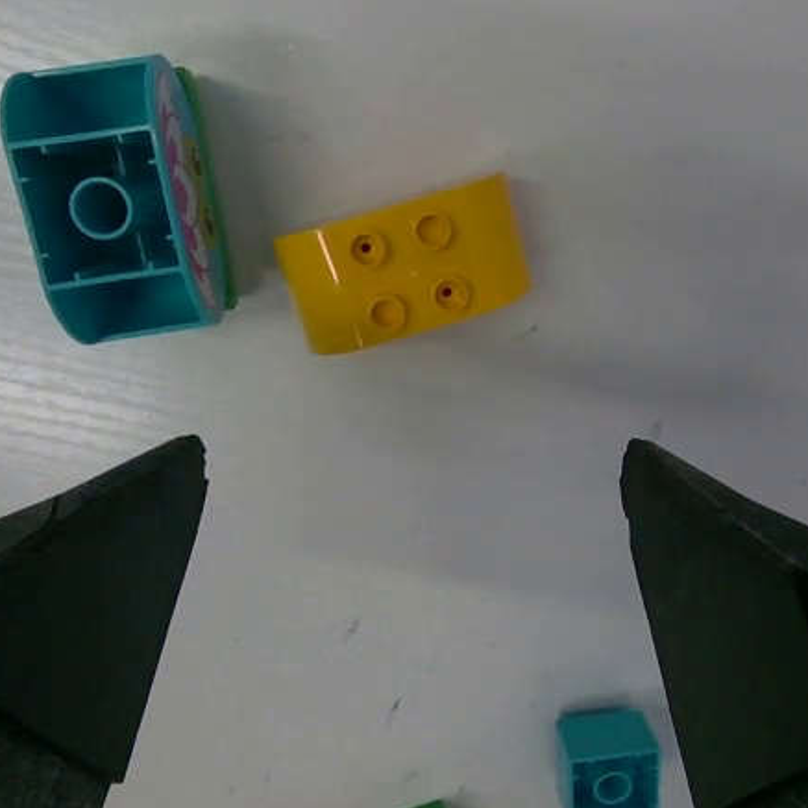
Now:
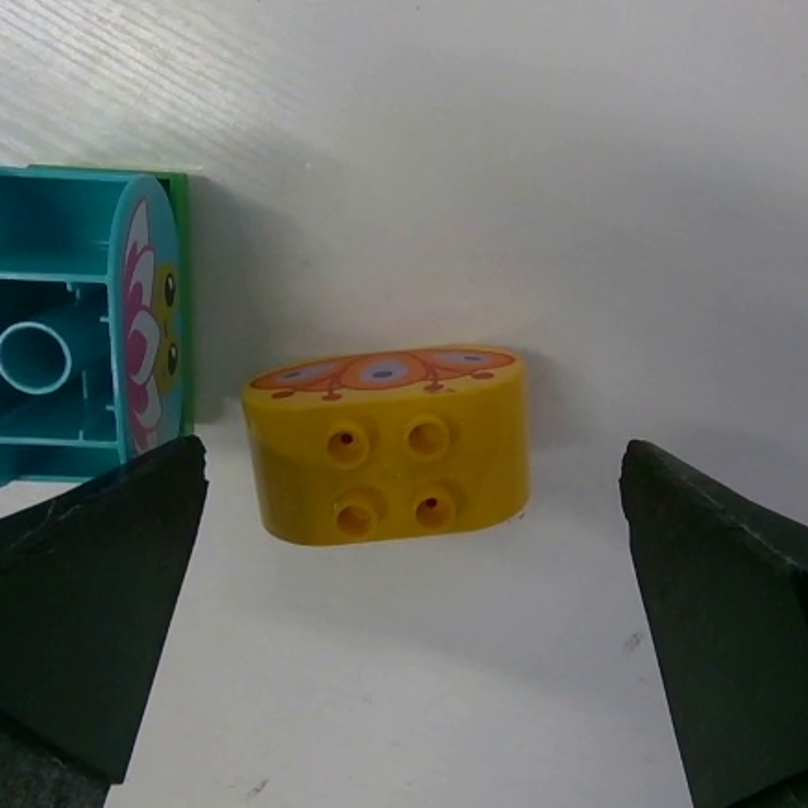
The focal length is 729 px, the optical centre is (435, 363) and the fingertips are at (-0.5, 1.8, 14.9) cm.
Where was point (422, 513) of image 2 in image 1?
[441, 301]
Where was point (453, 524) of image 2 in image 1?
[470, 306]
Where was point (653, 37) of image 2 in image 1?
out of view
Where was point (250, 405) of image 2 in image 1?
[281, 244]
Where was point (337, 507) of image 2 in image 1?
[369, 303]
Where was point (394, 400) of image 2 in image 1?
[400, 205]
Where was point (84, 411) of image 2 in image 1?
[147, 256]
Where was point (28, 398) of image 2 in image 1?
[102, 245]
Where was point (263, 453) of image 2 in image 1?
[299, 278]
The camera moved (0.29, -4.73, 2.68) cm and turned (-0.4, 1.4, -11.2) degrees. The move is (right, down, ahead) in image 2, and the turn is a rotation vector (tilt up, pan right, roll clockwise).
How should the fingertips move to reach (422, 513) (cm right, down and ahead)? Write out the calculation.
In image 1: (441, 301)
Lens distortion: small
Without the rotation = (441, 301) rotated by (0.4, -1.4, 11.2) degrees = (436, 297)
Disparity in y = 297 - 513 = -216 px
Pixels from centre = 297 - 363 = -66 px
Depth = (focal length × move down - pixels from centre × move ahead) / disparity = (729 × (-4.73) - (-66) × 2.68) / (-216) = (-3448.17 - (-176.88)) / (-216) = -3271.29 / (-216) = 15.1 cm
Right of the camera = (x - centre x) × depth / focal length = (422 - 435) × 15.1 / 729 = -0.3 cm
Down from the camera = (y - centre y) × depth / focal length = (513 - 363) × 15.1 / 729 = 3.1 cm
From the fingertips = (right, down, depth) - fingertips = (-0.3, 3.1, 15.1) - (-0.5, 1.8, 14.9) = (0.2, 1.3, 0.2) cm
If I closed now, would that point be between the fingertips? yes
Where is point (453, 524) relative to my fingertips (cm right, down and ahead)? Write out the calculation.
In image 1: (470, 306)
Lens distortion: small
Without the rotation = (470, 306) rotated by (0.4, -1.4, 11.2) degrees = (463, 307)
Disparity in y = 307 - 524 = -217 px
Pixels from centre = 307 - 363 = -56 px
Depth = (focal length × move down - pixels from centre × move ahead) / disparity = (729 × (-4.73) - (-56) × 2.68) / (-217) = (-3448.17 - (-150.08)) / (-217) = -3298.09 / (-217) = 15.2 cm
Right of the camera = (x - centre x) × depth / focal length = (453 - 435) × 15.2 / 729 = 0.4 cm
Down from the camera = (y - centre y) × depth / focal length = (524 - 363) × 15.2 / 729 = 3.4 cm
From the fingertips = (right, down, depth) - fingertips = (0.4, 3.4, 15.2) - (-0.5, 1.8, 14.9) = (0.9, 1.6, 0.3) cm
If I closed now, would that point be between the fingertips? maybe
